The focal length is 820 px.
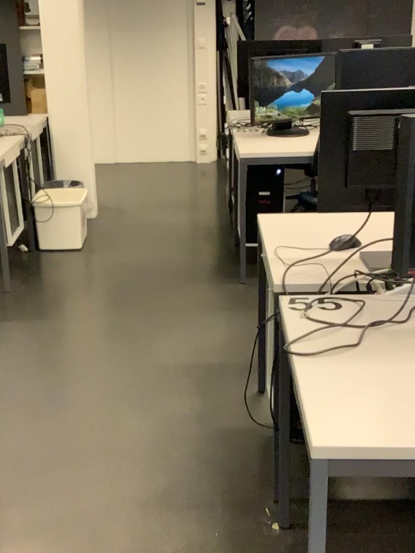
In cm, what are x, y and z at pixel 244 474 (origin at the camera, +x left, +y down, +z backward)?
(-12, 66, -274)

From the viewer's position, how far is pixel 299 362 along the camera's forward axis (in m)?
1.85

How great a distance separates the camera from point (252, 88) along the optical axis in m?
4.80

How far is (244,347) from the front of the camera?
3736 millimetres

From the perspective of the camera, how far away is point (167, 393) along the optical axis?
331 cm

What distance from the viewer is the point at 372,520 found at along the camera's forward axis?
2444mm

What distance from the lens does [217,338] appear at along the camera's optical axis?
3.81 metres

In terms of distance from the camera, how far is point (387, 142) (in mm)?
2384

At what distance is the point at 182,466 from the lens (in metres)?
2.78

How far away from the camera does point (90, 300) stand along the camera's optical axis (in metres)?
4.29

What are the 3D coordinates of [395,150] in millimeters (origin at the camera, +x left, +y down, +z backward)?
(-525, -353, -2324)

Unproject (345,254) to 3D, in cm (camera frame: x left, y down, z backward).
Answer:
(-43, -7, -256)
